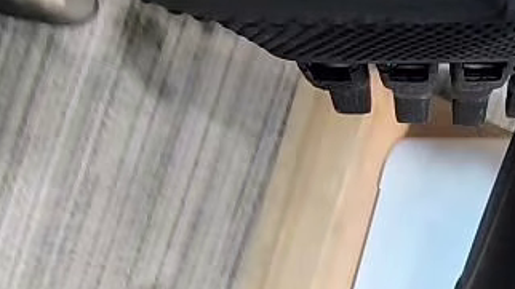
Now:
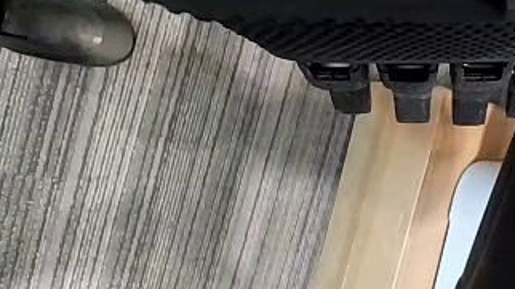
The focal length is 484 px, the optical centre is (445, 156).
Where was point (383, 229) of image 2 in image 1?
[317, 196]
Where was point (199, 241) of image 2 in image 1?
[136, 205]
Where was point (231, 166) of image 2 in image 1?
[170, 134]
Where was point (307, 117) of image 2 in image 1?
[248, 92]
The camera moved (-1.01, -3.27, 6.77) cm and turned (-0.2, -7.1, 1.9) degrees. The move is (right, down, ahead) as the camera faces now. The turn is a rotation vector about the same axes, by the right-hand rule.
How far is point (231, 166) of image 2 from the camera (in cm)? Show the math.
In image 1: (170, 134)
Lens distortion: small
Corrected for the turn = (170, 134) rotated by (0.2, 7.1, -1.9) degrees = (244, 141)
Parallax in y = 141 - 166 = -25 px
Pixels from centre = 141 - 156 = -15 px
Depth = (focal length * move down - pixels from centre * move ahead) / parallax = (484 * (-3.27) - (-15) * 6.77) / (-25) = (-1582.68 - (-101.55)) / (-25) = -1481.13 / (-25) = 59.2 cm
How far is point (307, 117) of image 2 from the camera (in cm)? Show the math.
In image 1: (248, 92)
Lens distortion: small
Corrected for the turn = (248, 92) rotated by (0.2, 7.1, -1.9) degrees = (313, 98)
Parallax in y = 98 - 117 = -19 px
Pixels from centre = 98 - 156 = -58 px
Depth = (focal length * move down - pixels from centre * move ahead) / parallax = (484 * (-3.27) - (-58) * 6.77) / (-19) = (-1582.68 - (-392.66)) / (-19) = -1190.02 / (-19) = 62.6 cm
